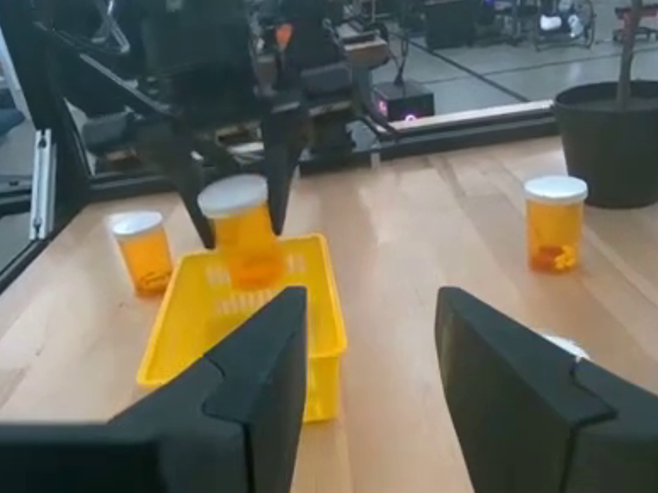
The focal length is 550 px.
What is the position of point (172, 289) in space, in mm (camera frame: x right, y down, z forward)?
(-104, 29, 366)

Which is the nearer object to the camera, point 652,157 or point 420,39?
point 652,157

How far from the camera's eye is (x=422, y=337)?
1.269 ft

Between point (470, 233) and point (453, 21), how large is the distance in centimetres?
409.0

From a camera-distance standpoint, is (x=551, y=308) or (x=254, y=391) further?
(x=551, y=308)

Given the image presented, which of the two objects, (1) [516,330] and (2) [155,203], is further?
(2) [155,203]

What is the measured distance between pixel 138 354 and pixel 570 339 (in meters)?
0.30

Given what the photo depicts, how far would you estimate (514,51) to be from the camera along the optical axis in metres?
4.15

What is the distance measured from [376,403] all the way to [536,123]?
552 millimetres

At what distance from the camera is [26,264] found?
0.60 m

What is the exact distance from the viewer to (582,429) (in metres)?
0.06

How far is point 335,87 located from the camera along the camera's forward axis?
1.140 ft

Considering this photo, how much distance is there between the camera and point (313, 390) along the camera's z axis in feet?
1.02

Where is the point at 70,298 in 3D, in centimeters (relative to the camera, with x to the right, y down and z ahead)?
(-23.8, 4.8, 50.7)

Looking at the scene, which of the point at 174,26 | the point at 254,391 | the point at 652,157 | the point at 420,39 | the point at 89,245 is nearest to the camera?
the point at 254,391

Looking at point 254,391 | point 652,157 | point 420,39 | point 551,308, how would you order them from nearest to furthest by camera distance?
point 254,391, point 551,308, point 652,157, point 420,39

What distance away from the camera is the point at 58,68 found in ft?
2.21

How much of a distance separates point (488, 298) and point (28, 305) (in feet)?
1.34

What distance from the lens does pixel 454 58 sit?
13.506ft

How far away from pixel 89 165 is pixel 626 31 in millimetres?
654

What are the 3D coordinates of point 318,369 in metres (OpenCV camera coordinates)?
(-0.006, 0.067, 0.302)

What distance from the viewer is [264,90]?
0.35 meters

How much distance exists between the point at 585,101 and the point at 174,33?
0.42m
